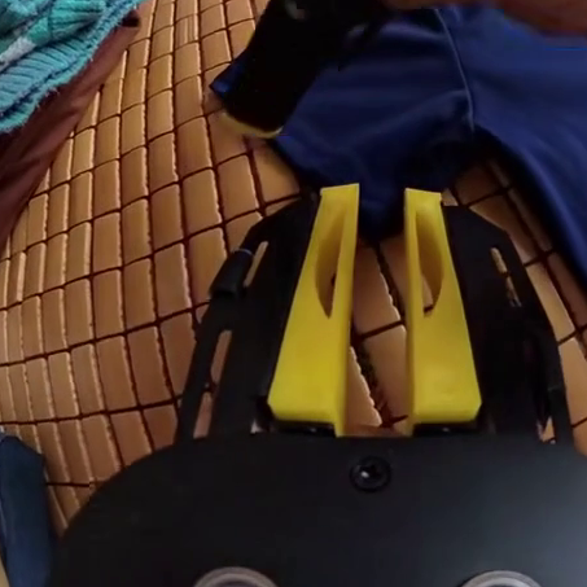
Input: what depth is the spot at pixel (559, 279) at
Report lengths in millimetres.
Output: Somewhere near 171 mm.
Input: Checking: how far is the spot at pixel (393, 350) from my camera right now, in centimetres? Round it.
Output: Its depth is about 19 cm.
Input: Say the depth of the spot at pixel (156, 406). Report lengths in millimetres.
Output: 227 mm, roughly.
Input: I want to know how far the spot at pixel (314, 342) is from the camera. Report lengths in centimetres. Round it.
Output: Somewhere near 8 cm.
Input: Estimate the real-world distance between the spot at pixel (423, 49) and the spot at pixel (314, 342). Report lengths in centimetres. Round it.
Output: I get 25 cm.
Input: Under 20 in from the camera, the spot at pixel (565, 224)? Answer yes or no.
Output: yes
